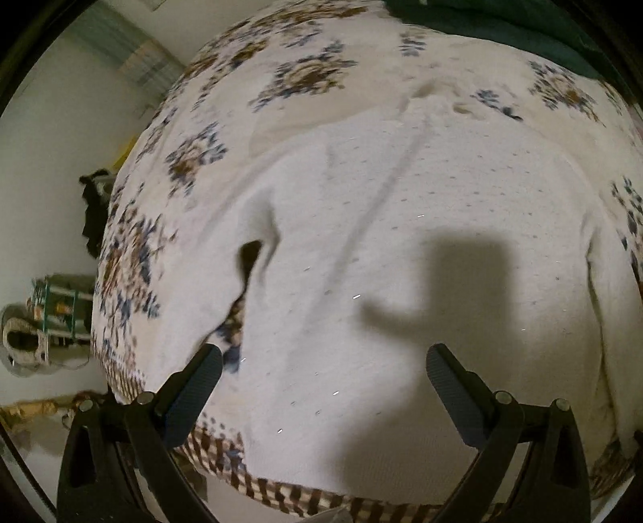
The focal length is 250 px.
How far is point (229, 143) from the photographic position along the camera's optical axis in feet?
1.349

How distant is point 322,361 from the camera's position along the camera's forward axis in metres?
0.255

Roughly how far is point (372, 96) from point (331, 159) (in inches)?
5.85

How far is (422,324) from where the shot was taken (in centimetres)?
23.1

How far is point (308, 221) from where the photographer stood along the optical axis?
0.973 ft

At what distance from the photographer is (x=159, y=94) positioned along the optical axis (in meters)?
1.253

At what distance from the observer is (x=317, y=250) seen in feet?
0.933

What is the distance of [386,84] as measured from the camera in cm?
31.6

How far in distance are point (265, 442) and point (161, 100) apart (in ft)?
7.499

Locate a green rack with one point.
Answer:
(56, 305)

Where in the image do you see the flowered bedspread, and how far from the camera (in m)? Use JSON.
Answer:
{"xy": [305, 76], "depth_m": 0.407}

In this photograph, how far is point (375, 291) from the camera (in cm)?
25.4

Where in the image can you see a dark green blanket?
(502, 24)

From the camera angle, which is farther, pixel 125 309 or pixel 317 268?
pixel 125 309

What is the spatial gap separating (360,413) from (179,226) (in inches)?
17.13

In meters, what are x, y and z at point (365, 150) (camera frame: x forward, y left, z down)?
(0.292, -0.054, -0.154)

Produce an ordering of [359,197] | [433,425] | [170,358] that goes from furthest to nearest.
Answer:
[170,358], [359,197], [433,425]

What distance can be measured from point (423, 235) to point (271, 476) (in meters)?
0.365

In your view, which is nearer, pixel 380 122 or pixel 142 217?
pixel 380 122

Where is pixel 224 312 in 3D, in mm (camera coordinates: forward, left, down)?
(338, 146, 63)

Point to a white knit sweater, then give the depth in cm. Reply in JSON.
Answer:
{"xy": [402, 262], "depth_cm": 25.1}
